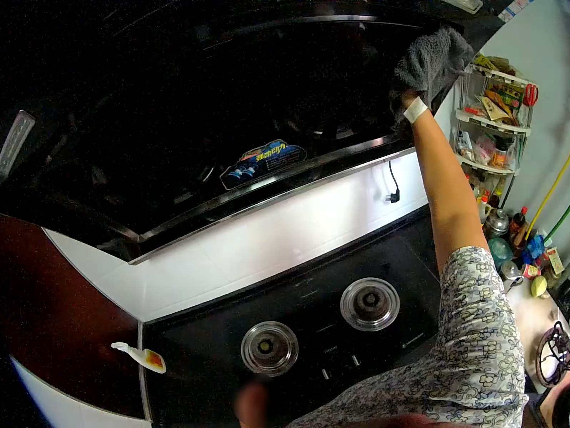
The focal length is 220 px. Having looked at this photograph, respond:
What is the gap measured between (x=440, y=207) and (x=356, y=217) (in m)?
0.57

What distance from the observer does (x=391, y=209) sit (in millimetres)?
824

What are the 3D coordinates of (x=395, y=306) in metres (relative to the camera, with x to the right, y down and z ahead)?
(0.388, 0.335, 0.663)

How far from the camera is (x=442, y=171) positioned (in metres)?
0.24

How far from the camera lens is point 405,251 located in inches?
36.70

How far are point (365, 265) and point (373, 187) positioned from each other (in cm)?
40.3

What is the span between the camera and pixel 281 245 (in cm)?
78.3

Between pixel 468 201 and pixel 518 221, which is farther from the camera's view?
pixel 518 221

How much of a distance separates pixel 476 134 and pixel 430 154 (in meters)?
0.76

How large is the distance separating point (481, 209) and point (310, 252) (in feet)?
2.61

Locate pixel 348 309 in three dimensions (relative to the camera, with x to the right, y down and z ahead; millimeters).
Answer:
(223, 348, 714)

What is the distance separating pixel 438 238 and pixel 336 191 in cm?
48.0

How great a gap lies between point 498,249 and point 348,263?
71.3 centimetres

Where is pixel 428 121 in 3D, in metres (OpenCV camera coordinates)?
(0.215, -0.146, 0.261)

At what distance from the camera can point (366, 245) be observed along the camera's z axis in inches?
36.21

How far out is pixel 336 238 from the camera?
2.760 feet

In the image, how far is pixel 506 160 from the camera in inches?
21.46

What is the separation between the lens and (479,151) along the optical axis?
1.992 ft

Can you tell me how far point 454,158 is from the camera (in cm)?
23.8
